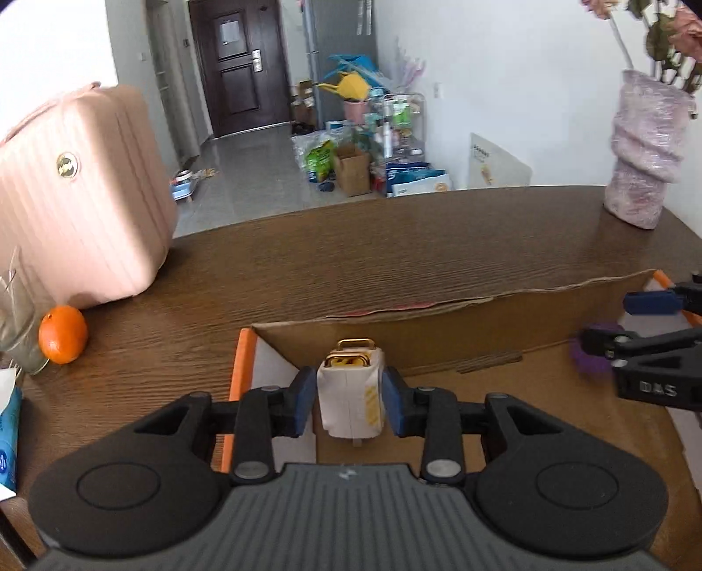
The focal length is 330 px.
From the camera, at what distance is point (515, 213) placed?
1.248 feet

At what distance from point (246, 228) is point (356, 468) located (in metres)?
0.380

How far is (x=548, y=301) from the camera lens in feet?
0.624

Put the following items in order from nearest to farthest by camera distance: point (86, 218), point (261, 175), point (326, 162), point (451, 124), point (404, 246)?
point (86, 218) → point (404, 246) → point (451, 124) → point (326, 162) → point (261, 175)

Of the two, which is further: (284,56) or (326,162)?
(284,56)

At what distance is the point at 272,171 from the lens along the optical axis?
2.642 meters

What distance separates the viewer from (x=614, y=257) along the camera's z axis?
303 millimetres

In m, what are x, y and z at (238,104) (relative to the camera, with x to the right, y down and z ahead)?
(-1.459, -2.487, 3.630)

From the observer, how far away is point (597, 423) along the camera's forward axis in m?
0.170

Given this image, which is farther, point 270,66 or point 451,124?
point 270,66

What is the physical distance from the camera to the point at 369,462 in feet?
0.588

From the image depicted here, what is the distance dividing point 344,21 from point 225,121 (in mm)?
2423

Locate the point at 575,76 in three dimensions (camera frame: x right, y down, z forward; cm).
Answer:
(60.9, -58.2, 56.9)

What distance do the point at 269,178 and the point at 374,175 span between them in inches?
39.78

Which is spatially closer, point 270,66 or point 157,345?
point 157,345

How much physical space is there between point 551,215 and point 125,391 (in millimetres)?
528

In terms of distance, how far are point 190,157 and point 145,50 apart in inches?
59.49

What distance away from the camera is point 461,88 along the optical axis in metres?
1.175

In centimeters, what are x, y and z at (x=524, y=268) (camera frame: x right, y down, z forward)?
(18.0, -2.6, 30.1)

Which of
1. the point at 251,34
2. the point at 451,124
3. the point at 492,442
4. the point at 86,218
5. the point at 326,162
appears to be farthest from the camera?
the point at 251,34

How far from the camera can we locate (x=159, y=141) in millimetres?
2330

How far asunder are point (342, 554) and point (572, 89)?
1.025 meters

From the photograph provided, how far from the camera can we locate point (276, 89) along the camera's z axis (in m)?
3.608
